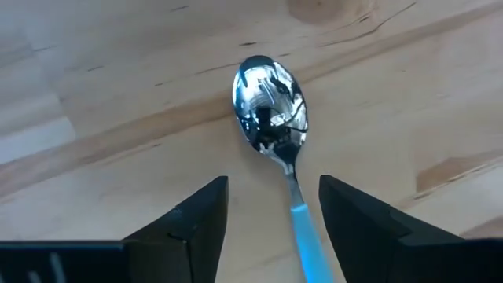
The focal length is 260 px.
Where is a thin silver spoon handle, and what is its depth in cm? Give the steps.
Position in the image: (317, 266)
Edge pixels: (294, 233), (315, 227)
Apparent size = sqrt((315 - 294)^2 + (233 - 227)^2) = 22 px
Physical size ≈ 1.1 cm
Depth = focal length * physical size / apparent size = 260 * 1.1 / 22 = 13.0 cm
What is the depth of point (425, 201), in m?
0.146
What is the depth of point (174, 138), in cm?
10.2
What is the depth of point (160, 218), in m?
0.067
